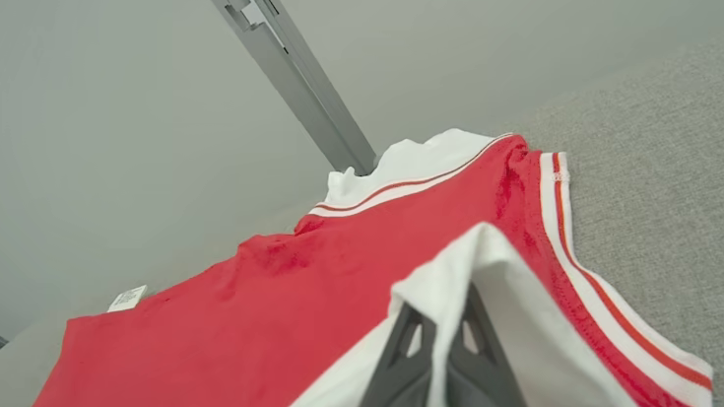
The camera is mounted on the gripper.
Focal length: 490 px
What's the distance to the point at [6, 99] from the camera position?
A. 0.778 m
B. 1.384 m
A. 0.778 m
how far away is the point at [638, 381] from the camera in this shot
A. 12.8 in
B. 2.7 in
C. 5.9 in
C. 5.9 in
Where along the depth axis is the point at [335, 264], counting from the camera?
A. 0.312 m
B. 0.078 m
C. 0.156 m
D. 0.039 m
A. 0.312 m
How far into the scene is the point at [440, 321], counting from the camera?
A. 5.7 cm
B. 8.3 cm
B. 8.3 cm
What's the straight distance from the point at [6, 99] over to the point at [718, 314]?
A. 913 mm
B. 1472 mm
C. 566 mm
A. 913 mm
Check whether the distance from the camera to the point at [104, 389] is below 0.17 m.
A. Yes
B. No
B. No
